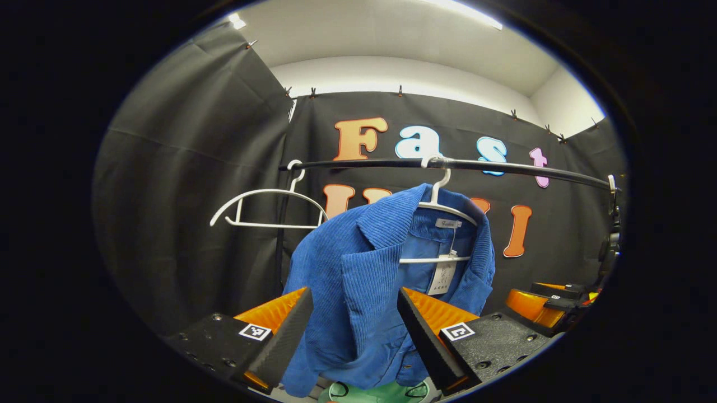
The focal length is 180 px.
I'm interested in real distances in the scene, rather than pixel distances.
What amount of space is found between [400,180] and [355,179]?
20.0cm

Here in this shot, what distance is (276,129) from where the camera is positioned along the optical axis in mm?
854

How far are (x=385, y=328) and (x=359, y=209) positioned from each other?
8.85 inches

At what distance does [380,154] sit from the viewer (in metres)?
0.794

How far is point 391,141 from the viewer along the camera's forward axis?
31.06 inches

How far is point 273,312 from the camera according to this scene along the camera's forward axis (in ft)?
0.290

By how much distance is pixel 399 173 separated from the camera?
76.1cm

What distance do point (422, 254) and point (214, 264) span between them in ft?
2.409

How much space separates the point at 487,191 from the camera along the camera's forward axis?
649 millimetres

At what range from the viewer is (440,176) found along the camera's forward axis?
0.713 m

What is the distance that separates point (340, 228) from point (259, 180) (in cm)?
74.4

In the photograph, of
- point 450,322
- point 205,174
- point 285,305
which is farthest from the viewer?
point 205,174

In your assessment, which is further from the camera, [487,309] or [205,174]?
[487,309]

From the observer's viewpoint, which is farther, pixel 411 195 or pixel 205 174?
pixel 205 174

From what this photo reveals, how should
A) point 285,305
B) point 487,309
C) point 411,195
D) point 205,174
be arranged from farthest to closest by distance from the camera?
point 487,309, point 205,174, point 411,195, point 285,305

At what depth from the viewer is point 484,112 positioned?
0.684 metres

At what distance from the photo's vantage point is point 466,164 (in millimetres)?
229

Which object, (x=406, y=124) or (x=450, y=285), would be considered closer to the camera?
(x=450, y=285)

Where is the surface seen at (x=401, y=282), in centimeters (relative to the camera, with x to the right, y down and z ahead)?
(7.0, 14.1, 25.6)

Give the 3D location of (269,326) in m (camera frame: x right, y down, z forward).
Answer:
(-0.050, 0.079, 0.070)

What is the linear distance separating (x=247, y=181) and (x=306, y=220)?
0.386 meters

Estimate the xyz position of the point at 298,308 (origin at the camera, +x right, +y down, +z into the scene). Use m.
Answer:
(-0.042, 0.083, 0.102)

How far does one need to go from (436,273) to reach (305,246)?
0.216 m
